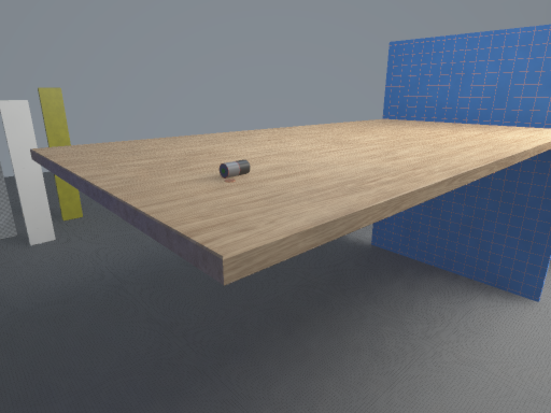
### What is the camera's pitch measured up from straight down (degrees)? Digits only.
72

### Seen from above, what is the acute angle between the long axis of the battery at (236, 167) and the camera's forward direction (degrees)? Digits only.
44

